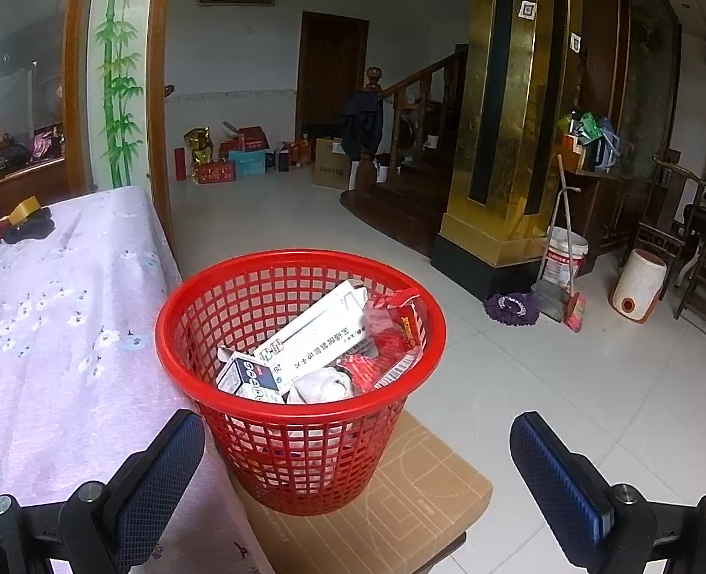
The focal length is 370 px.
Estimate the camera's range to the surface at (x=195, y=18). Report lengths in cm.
The camera is 319.0 cm from the surface at (x=195, y=18).
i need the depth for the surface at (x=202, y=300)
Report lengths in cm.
I'd estimate 29.2 cm.
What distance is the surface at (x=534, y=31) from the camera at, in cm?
123.1 cm or so.
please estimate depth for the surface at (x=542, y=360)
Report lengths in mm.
That's 1492 mm.
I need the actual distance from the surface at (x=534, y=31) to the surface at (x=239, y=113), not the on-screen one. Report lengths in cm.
Straight line: 370.6 cm.
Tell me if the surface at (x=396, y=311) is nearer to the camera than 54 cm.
yes
